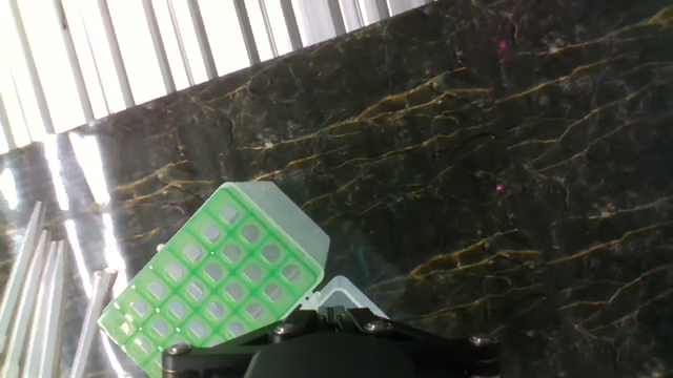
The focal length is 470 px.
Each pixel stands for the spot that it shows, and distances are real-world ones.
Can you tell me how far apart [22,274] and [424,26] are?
424mm

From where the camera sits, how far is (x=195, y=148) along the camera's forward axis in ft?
1.388

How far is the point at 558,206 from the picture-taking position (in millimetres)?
407

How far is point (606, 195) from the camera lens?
40.4cm

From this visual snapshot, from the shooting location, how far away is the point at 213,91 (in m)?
0.419

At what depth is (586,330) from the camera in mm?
410

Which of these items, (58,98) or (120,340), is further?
(58,98)

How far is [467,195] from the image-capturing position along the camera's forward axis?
1.346ft

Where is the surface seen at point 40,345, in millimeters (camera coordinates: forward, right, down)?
(439, -276, 149)

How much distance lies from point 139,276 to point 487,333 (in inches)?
11.38

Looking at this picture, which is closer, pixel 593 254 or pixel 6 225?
pixel 593 254

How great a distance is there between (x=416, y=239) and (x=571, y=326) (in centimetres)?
15.1

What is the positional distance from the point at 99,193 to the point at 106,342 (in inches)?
5.37

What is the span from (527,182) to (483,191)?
38 mm

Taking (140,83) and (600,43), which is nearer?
(600,43)

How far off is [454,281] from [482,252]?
0.035 m

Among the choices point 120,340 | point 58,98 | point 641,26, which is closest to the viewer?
point 120,340

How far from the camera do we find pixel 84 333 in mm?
436

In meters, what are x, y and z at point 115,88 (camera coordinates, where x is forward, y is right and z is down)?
(0.426, -0.200, -0.086)

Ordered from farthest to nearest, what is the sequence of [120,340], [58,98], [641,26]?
[58,98] → [641,26] → [120,340]

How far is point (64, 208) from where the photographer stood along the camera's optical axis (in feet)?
1.419

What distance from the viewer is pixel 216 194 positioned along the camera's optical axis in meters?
0.291

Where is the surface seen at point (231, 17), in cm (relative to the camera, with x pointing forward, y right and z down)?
(41.7, -9.4, -14.7)
